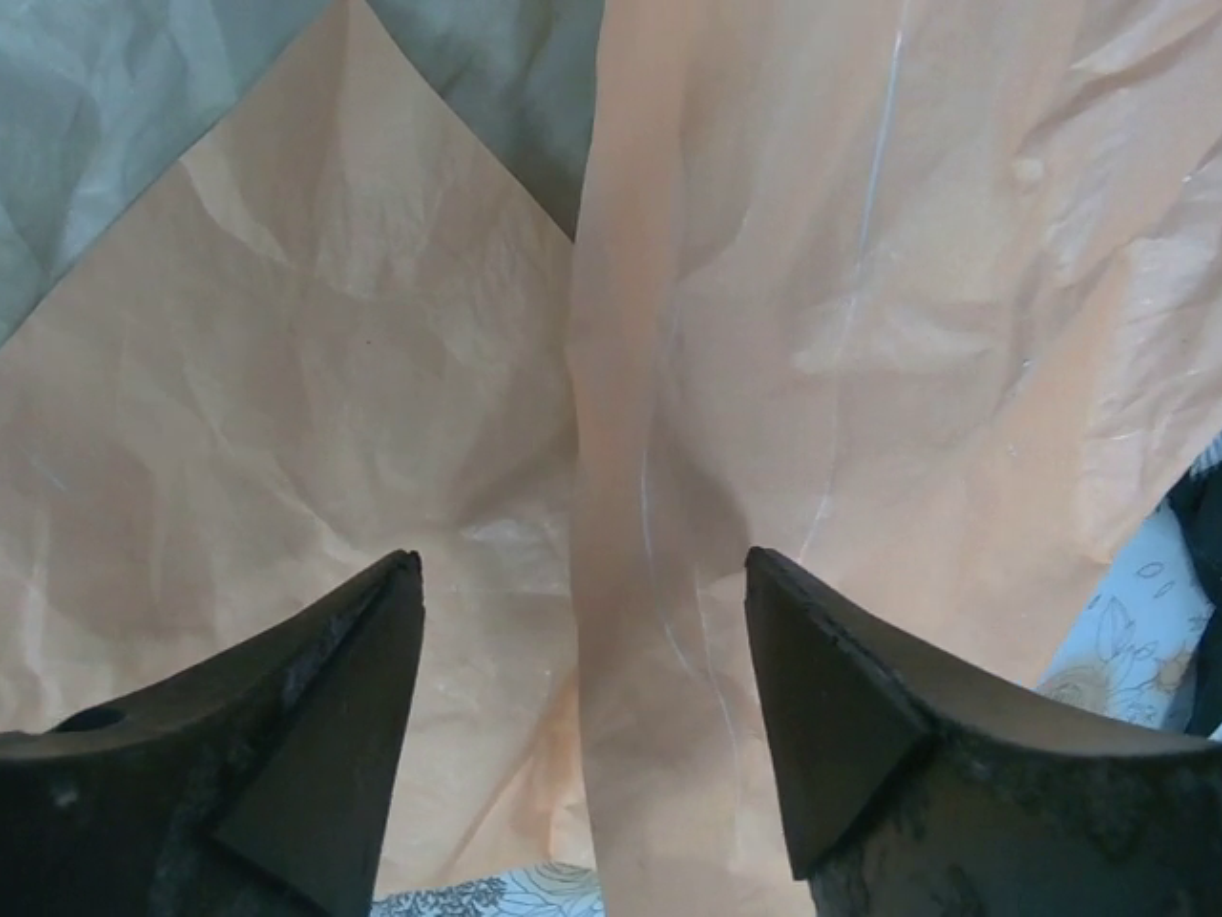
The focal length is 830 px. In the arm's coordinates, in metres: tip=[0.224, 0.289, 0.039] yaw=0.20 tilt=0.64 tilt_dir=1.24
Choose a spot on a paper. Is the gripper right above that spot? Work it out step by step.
Paper: at (980, 228)
Where the gripper would land: (582, 569)
Gap right in the image ≈ 0.076 m
Gap up in the image ≈ 0.058 m
Image right, in the arm's axes = (cos(yaw), sin(yaw)) = (cos(0.20), sin(0.20)) = (0.980, 0.199)
Image up, in the arm's axes = (-sin(yaw), cos(yaw)) = (-0.199, 0.980)
Move = gap right * image right + gap up * image up = 0.076 * (0.980, 0.199) + 0.058 * (-0.199, 0.980) = (0.063, 0.072) m
Target = tip + move = (0.224, 0.289) + (0.063, 0.072) = (0.287, 0.361) m
Distance to move = sqrt(0.063^2 + 0.072^2) = 0.096 m
Lined up (within 0.02 m)? 0.096 >= 0.02, so no
